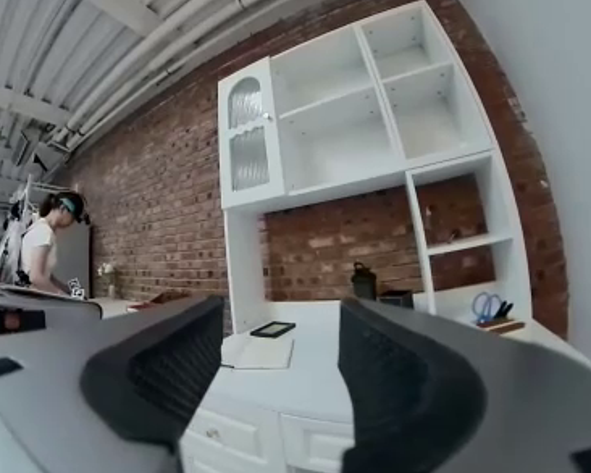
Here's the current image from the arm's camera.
Input: Need to know the nearer one: the point at (473, 194) or the point at (272, 397). Reply in plain English.
Output: Comparing how far the point at (473, 194) and the point at (272, 397) are from the camera, the nearer is the point at (272, 397).
Input: Need to know the nearer one: the point at (230, 118) or the point at (454, 146). Reply in plain English.
Output: Comparing how far the point at (230, 118) and the point at (454, 146) are from the camera, the nearer is the point at (454, 146).
Input: What's the length of the vector from the point at (454, 146) to the point at (473, 194)? [mm] Reply in plain English.
Output: From the point at (454, 146) to the point at (473, 194) it is 204 millimeters.
Input: Estimate depth: the point at (228, 100). [mm] Reply in plain English.
Output: The z-distance from the camera to the point at (228, 100) is 951 millimeters.
Input: Check whether the distance from the camera to the point at (412, 55) is below 400 millimeters. True or false?
Output: false
Input: how far away is the point at (409, 34) from the camera in this shot
[mm] Reply in plain English.
Output: The estimated depth of the point at (409, 34) from the camera is 759 millimeters.
Input: What is the direct line distance between the point at (412, 55) and the point at (272, 397)? [mm] Reply in plain English.
Output: The actual distance between the point at (412, 55) and the point at (272, 397) is close to 1319 millimeters.
Input: Between the point at (230, 118) and the point at (228, 100), how far is it? [mm] Reply in plain English.
Output: The point at (230, 118) lies at a distance from the point at (228, 100) of about 96 millimeters.
